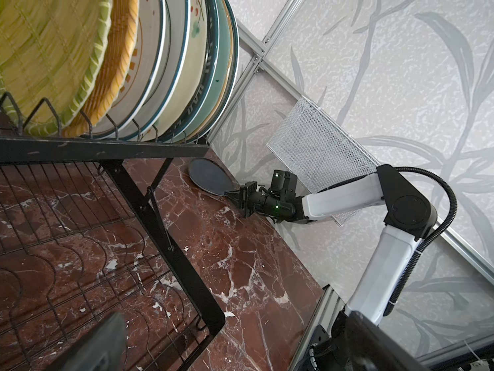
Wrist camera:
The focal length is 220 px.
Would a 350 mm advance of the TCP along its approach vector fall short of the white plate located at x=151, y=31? no
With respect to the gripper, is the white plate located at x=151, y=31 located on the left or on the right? Aligning the TCP with the white plate located at x=151, y=31 requires a shift to the left.
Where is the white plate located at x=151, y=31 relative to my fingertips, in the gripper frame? In gripper coordinates, the offset from the fingertips to the white plate located at x=151, y=31 is 75 mm left, 122 mm up and 177 mm forward.
